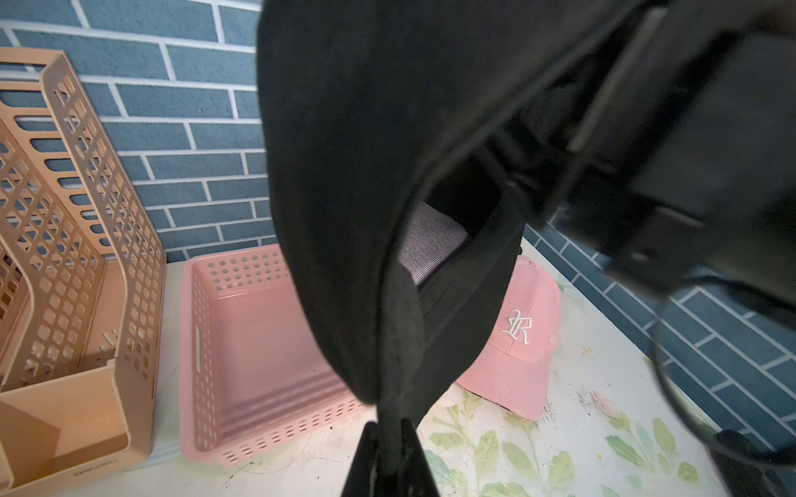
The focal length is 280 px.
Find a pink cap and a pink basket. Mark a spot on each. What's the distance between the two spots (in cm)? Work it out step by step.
Pink cap: pixel (507, 375), depth ≈ 42.0 cm
Pink basket: pixel (263, 390), depth ≈ 36.8 cm
Offset in the image plane ≈ 34.2 cm
Depth offset = 42.0 − 36.8 = 5.2 cm
Straight-line distance = √(offset in the image plane² + depth offset²) = √(34.2² + 5.2²) = 34.6 cm
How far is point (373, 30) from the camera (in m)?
0.06
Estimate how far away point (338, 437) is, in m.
0.35
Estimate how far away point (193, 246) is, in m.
0.51
